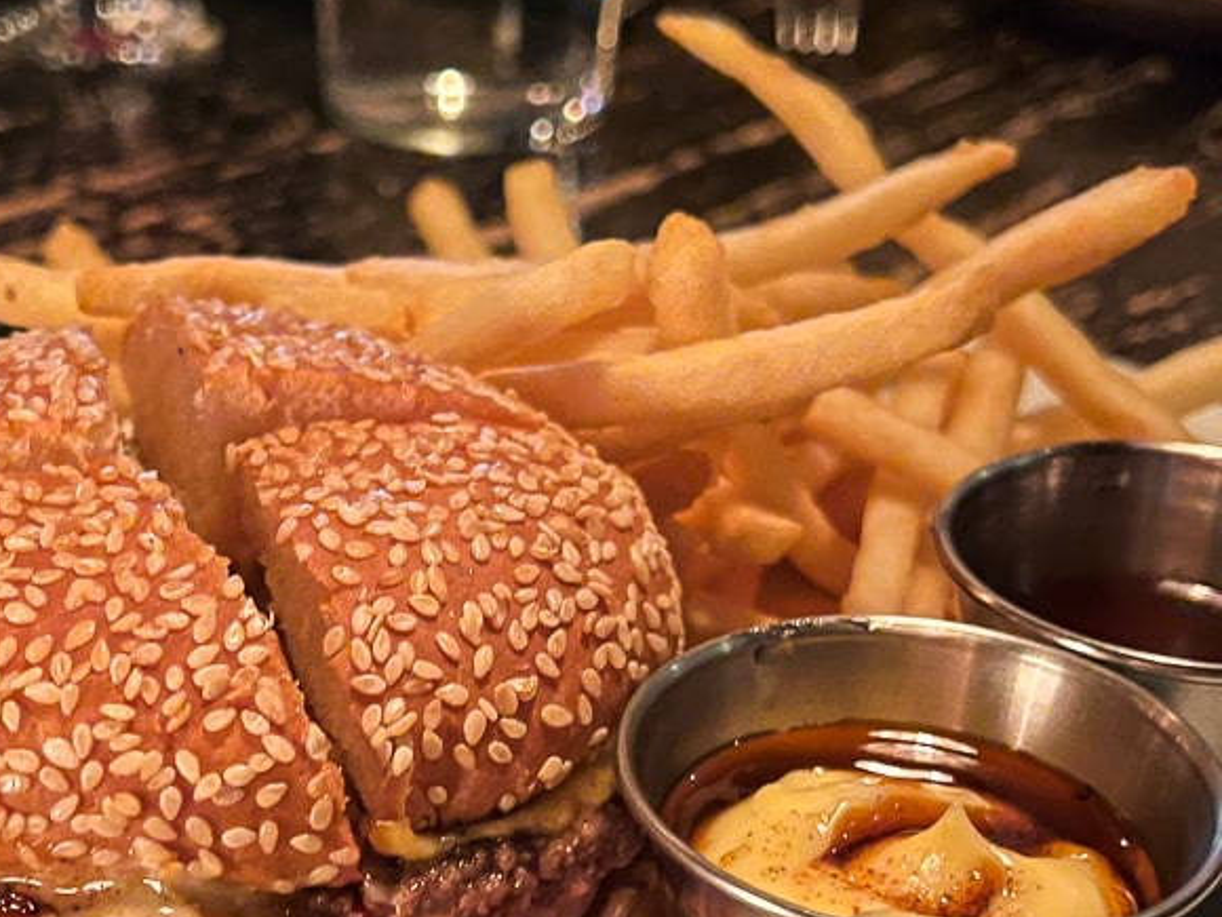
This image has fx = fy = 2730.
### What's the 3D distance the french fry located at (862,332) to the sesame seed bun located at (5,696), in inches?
4.7

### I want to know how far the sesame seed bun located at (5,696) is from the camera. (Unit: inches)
11.5

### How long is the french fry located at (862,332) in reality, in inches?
3.4

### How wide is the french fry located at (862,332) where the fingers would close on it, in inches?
0.4

